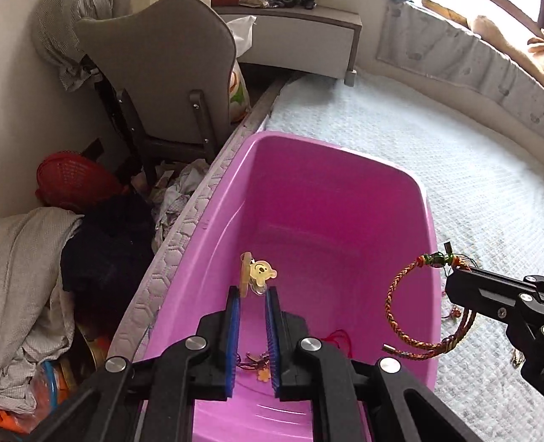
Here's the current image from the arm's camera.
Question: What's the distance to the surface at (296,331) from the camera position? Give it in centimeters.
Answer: 8.7

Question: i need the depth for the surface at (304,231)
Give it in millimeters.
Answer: 454

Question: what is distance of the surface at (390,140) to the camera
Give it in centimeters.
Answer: 66.0

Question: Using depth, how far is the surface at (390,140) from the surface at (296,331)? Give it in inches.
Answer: 28.2

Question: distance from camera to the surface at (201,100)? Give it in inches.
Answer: 22.6

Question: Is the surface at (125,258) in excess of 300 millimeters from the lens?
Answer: Yes

